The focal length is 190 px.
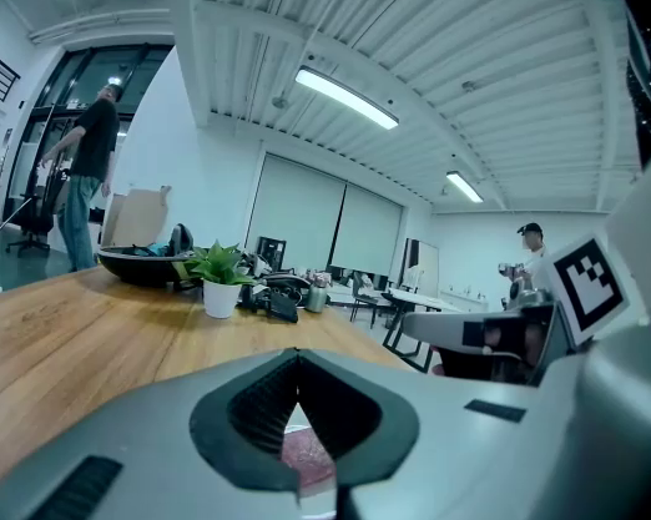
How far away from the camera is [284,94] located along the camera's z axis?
160.0 cm

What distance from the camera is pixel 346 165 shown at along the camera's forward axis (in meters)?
3.410

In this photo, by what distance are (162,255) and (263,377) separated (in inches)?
26.06

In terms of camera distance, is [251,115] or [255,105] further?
[251,115]

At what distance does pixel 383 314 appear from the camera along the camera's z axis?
3478 mm

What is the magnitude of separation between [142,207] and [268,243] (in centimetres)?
197.2

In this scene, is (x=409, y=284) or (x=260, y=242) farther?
(x=409, y=284)

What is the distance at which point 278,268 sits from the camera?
2.526 meters

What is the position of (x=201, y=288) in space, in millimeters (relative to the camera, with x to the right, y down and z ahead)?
(-448, 109, 593)

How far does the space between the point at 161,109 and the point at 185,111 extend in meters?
0.417

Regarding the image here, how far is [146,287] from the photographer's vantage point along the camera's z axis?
0.438 meters

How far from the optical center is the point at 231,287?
0.425 meters

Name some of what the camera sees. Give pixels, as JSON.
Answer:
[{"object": "meat", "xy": [309, 459]}, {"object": "plate", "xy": [319, 504]}]

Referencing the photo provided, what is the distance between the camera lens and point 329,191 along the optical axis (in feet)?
11.424

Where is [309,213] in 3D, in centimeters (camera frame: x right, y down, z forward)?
(-27.4, -84.5, 337.3)

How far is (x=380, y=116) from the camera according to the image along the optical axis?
66.26 inches

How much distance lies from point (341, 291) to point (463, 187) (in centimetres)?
280.2

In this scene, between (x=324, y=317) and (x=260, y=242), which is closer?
(x=324, y=317)
